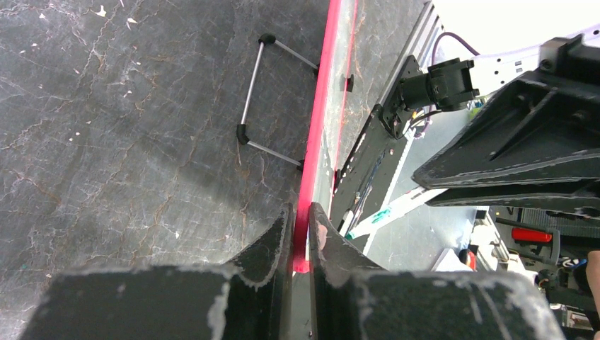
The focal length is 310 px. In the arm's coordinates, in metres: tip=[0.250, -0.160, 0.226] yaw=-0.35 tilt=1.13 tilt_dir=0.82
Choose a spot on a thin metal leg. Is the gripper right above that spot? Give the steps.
Thin metal leg: at (292, 52)
Spot straight below the gripper: (168, 205)
Gap right in the picture ≈ 0.161 m
Gap up in the picture ≈ 0.214 m
Picture right, in the arm's axes = (cos(yaw), sin(yaw)) = (cos(-0.35), sin(-0.35)) = (0.939, -0.343)
Picture up, in the arm's axes = (-sin(yaw), cos(yaw)) = (0.343, 0.939)
Move = gap right × picture right + gap up × picture up = 0.161 × (0.939, -0.343) + 0.214 × (0.343, 0.939) = (0.225, 0.146) m
Goal = tip + move = (0.250, -0.160) + (0.225, 0.146) = (0.475, -0.014) m
Length of the move = √(0.225² + 0.146²) = 0.268 m
Lined up (within 0.02 m)? 0.268 ≥ 0.02, so no
